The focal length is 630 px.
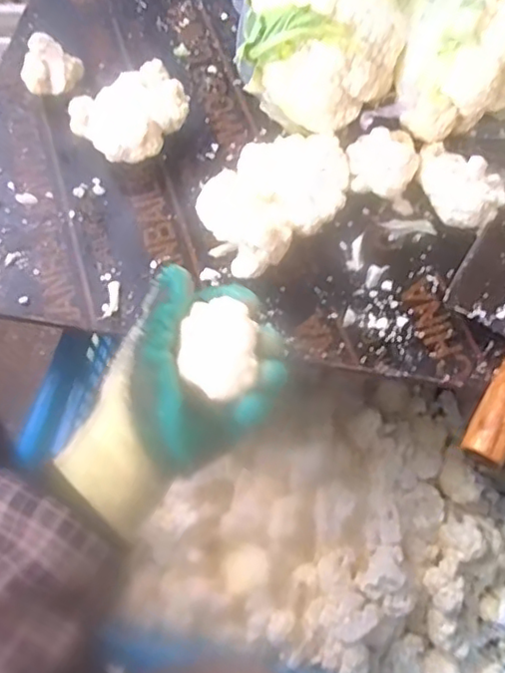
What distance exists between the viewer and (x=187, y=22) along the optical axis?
65.7cm

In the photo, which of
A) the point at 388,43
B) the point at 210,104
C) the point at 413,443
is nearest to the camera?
the point at 388,43

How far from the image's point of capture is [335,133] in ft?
1.818

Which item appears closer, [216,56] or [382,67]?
[382,67]

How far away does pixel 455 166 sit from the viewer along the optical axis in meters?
0.547

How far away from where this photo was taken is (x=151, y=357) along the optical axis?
0.400 meters

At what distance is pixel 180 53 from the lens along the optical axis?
642 mm

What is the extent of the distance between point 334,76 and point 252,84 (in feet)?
0.275

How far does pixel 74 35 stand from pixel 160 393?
1.498 ft

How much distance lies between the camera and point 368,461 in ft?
2.151

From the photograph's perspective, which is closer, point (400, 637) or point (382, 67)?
point (382, 67)

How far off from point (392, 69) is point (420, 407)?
36.3 centimetres

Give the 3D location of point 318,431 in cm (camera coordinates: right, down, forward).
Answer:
(6.7, 9.4, 65.0)

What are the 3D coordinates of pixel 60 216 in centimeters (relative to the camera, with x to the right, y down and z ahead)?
(-18.0, -11.2, 57.4)

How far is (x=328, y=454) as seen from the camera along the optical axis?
64.1 cm

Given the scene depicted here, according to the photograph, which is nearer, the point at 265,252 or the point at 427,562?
the point at 265,252

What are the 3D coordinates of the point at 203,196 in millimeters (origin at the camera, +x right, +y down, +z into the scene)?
(-45, -126, 554)

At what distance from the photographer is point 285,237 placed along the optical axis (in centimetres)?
52.1

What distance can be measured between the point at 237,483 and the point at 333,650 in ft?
0.569

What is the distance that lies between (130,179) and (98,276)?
105mm

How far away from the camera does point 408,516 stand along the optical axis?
0.650m

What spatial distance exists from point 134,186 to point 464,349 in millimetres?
331

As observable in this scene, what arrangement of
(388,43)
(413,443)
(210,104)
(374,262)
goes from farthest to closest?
(413,443) > (210,104) > (374,262) > (388,43)
